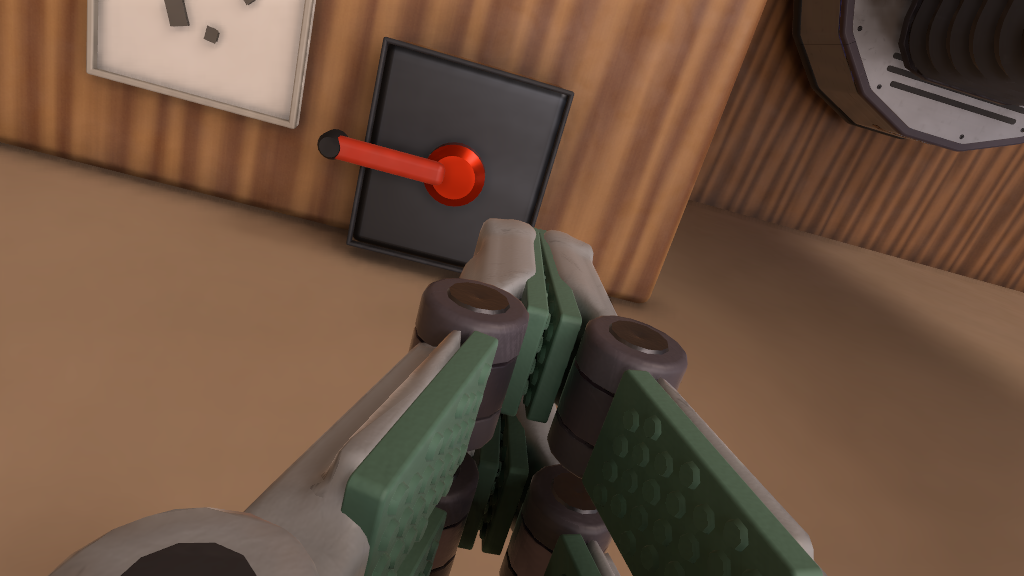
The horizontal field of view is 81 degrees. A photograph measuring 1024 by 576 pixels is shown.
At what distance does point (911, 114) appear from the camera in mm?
1092

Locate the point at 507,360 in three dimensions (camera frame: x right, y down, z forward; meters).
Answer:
(-0.001, 0.010, 0.084)

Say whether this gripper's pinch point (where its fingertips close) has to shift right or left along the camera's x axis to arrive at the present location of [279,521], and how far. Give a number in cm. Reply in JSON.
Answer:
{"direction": "left", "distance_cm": 1.9}

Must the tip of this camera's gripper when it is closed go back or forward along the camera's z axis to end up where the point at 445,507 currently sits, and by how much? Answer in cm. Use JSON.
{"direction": "back", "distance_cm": 3.7}

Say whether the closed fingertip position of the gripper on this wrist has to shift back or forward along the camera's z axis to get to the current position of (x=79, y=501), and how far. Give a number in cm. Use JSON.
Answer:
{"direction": "forward", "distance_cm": 11.2}

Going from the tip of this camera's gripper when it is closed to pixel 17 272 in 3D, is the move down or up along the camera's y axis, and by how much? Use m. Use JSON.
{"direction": "up", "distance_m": 0.025}

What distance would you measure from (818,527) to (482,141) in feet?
1.231

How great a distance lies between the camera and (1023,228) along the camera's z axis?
1.452 m

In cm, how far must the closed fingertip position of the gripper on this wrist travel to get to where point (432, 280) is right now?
42.4

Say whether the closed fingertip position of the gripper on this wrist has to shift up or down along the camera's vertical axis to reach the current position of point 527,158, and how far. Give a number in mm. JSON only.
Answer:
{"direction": "up", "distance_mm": 128}

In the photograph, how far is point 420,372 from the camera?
67 millimetres

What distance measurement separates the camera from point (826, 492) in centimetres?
39.9

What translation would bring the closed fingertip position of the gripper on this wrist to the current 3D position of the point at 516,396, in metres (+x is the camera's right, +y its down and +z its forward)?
(0.001, 0.003, -0.031)

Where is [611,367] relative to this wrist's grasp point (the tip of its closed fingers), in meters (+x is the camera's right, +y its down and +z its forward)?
(0.014, -0.004, -0.045)

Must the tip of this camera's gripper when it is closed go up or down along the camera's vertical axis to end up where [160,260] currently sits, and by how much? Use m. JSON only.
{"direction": "up", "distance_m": 0.035}

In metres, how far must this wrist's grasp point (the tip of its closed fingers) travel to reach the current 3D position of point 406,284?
0.404

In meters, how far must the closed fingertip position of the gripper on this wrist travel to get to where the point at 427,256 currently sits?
0.435

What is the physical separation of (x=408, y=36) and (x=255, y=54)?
13.4cm

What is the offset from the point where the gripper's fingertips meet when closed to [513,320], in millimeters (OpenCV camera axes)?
(1, -10, -46)

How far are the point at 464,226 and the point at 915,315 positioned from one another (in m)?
0.801
